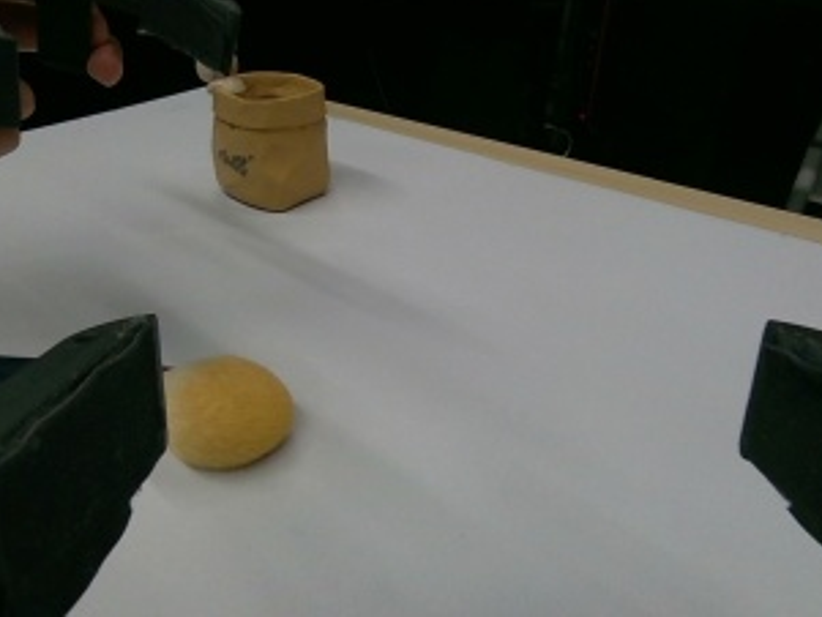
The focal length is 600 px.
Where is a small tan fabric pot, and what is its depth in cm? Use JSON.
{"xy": [271, 132], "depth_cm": 38.4}
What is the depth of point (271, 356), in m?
0.282
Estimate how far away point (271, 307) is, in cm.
31.7
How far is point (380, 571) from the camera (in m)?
0.190
